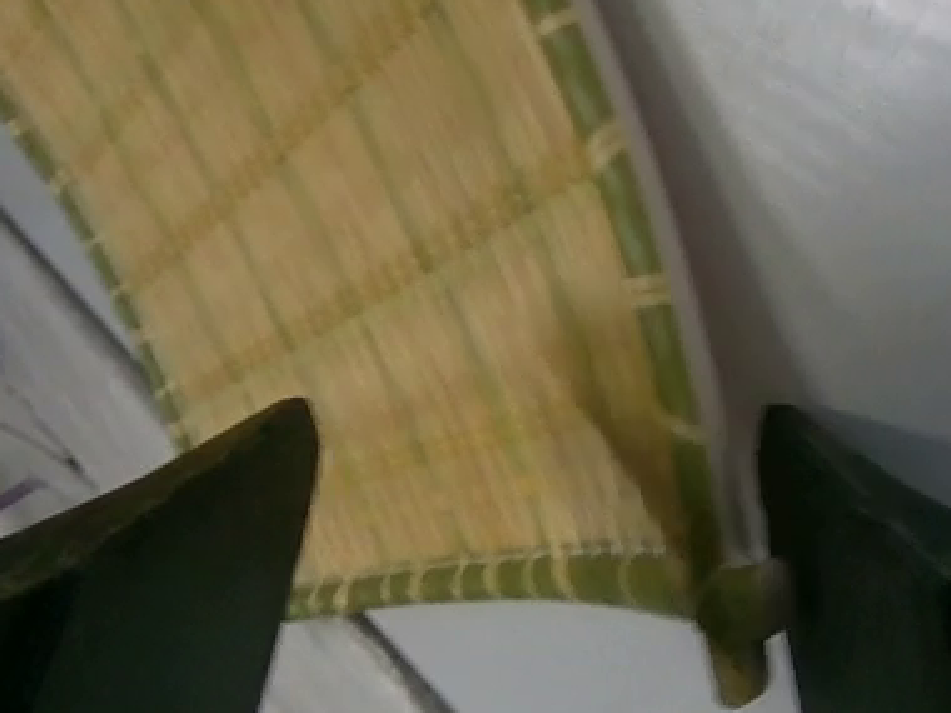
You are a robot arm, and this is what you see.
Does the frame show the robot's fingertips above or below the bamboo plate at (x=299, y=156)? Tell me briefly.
The robot's fingertips appear below the bamboo plate at (x=299, y=156) in the frame.
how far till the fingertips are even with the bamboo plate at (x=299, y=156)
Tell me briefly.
The bamboo plate at (x=299, y=156): 7.0 centimetres.
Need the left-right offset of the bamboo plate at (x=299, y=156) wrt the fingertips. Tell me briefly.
Best guess: 5.1 centimetres left.
